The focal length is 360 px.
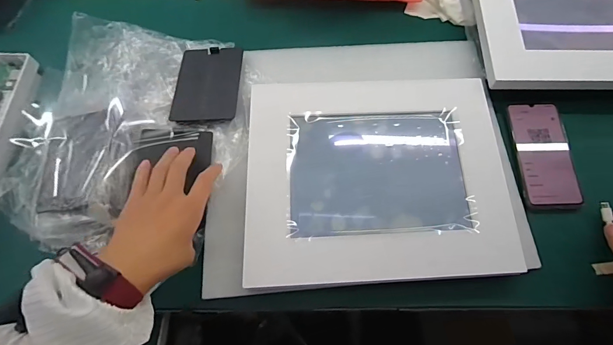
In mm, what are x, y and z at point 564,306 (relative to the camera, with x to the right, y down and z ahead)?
(289, 150, 378)

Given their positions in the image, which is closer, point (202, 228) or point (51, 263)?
point (51, 263)

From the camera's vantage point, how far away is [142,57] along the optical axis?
504 mm

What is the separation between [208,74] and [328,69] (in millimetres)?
199

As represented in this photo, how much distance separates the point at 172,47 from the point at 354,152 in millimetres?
299

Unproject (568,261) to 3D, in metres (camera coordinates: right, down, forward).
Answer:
(0.305, 0.104, 0.392)

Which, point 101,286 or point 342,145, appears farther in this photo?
point 342,145

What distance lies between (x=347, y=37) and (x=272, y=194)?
318mm

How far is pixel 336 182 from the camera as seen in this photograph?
423 mm

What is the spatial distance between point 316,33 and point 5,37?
1.519ft

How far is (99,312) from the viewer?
0.885 ft

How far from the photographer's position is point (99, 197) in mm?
416

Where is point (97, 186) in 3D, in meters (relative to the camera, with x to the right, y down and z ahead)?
(-0.223, 0.015, 0.417)

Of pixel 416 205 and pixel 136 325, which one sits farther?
pixel 416 205

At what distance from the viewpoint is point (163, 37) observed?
1.723 ft

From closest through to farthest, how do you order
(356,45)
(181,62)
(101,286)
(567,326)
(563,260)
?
1. (101,286)
2. (563,260)
3. (181,62)
4. (356,45)
5. (567,326)

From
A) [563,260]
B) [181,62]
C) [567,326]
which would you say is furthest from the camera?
[567,326]

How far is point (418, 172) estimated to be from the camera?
422 millimetres

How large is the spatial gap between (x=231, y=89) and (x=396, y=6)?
285 mm

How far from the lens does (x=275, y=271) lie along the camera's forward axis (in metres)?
0.391

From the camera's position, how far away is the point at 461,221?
39.2 cm

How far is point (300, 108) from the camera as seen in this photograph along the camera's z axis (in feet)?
1.515

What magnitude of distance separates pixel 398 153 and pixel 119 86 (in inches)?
13.91
